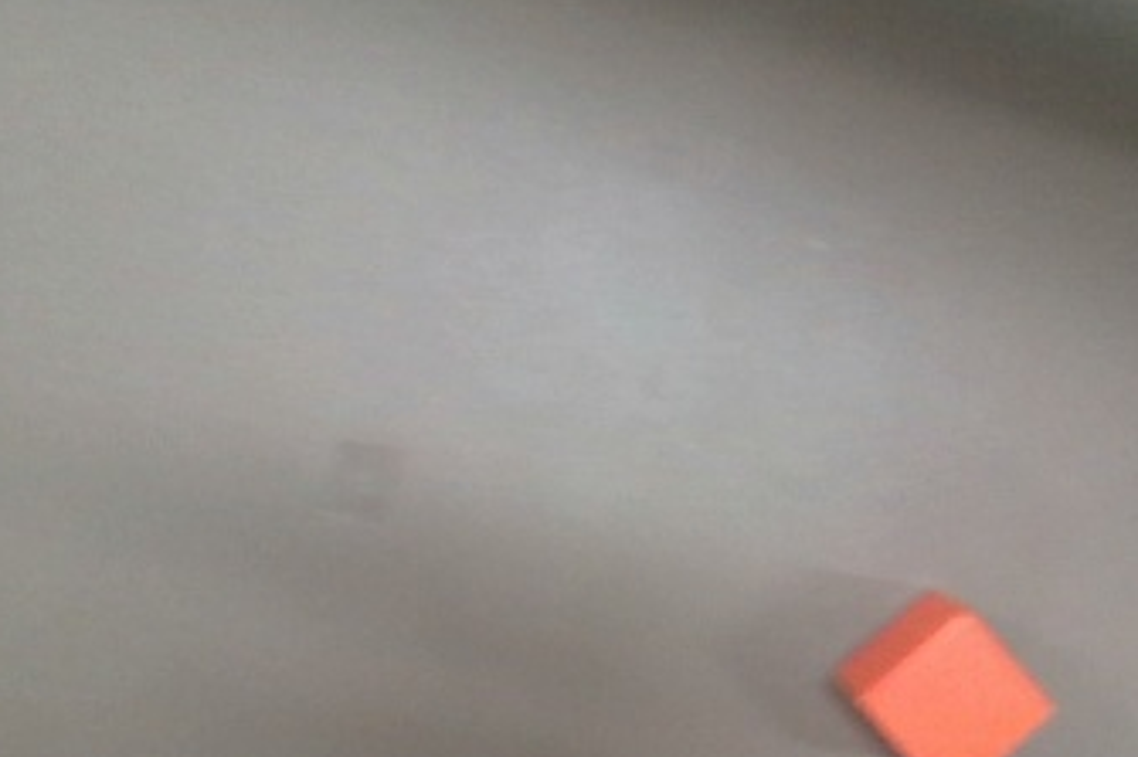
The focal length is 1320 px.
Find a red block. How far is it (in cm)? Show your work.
Pixel: (949, 697)
Edges: (887, 742), (1001, 646)
Apparent size = sqrt((1001 - 887)^2 + (742 - 646)^2) = 149 px
True size ≈ 5.3 cm
Depth = focal length * true size / apparent size = 1320 * 5.3 / 149 = 47.0 cm
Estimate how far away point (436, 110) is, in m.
0.497
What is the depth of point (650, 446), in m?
0.505
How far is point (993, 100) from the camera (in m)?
0.506
